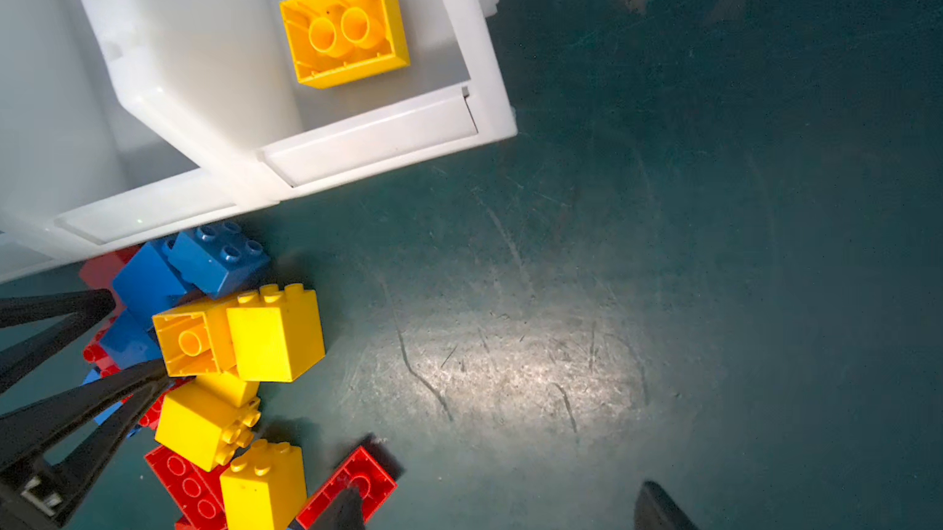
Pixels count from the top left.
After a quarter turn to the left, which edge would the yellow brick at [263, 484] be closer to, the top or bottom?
Bottom.
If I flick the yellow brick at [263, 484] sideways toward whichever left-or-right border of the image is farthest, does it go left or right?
Right.
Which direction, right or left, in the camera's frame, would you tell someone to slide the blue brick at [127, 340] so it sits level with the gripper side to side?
Right.
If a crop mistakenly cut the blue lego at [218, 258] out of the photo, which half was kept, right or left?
Right.
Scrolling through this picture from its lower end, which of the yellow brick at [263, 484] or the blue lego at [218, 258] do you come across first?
The yellow brick.
